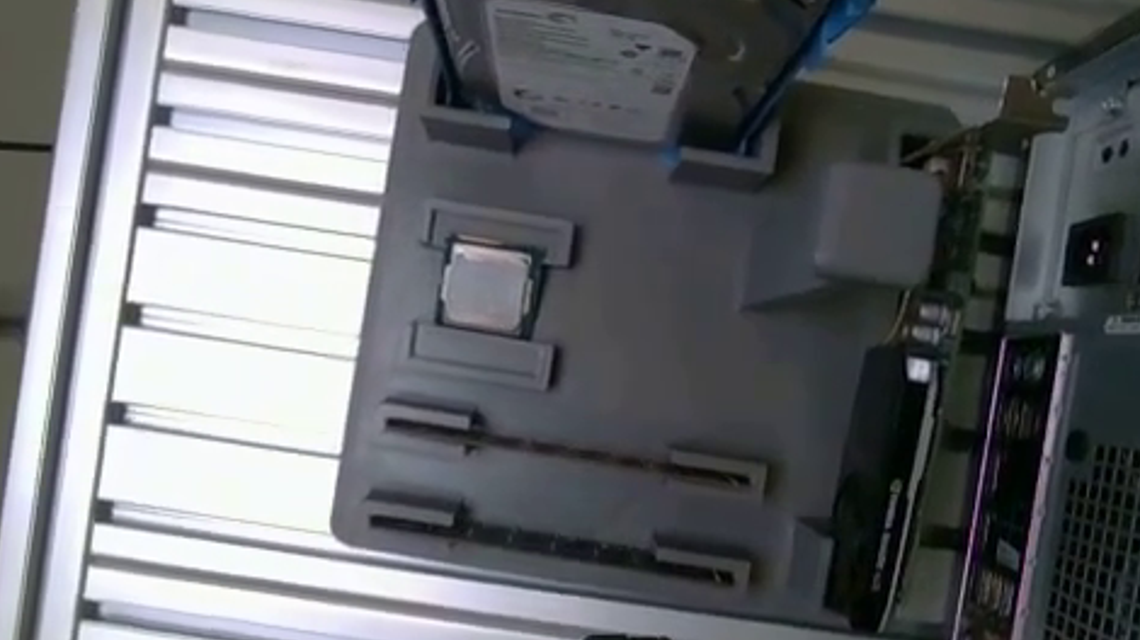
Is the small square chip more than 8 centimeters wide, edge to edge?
No.
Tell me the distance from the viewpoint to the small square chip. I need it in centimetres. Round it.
Approximately 36 centimeters.
